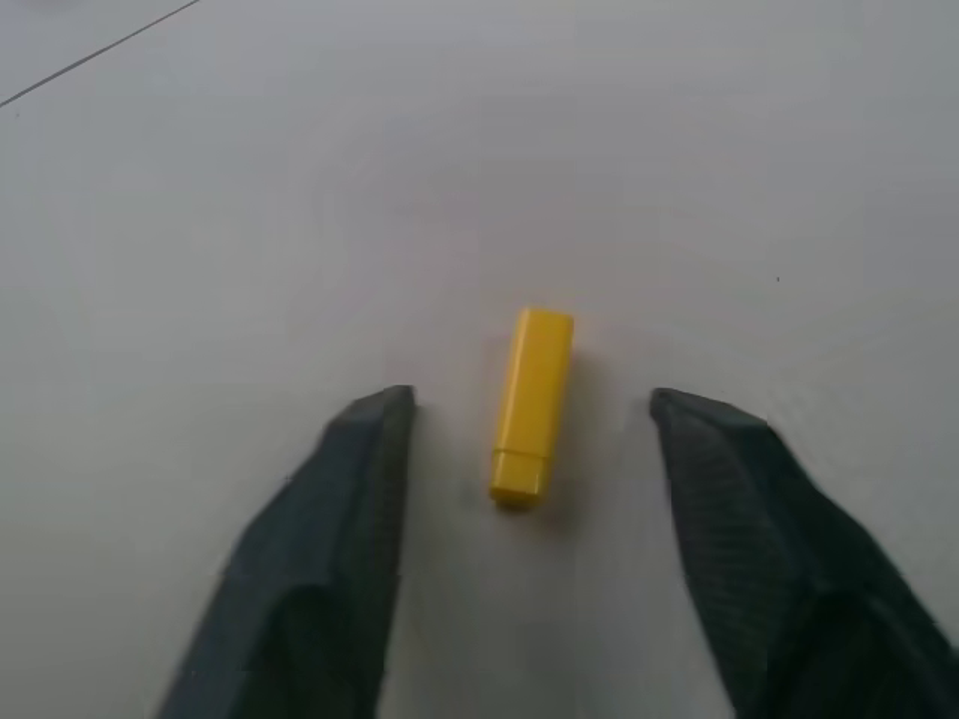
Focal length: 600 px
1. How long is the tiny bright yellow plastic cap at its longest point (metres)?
~0.034 metres
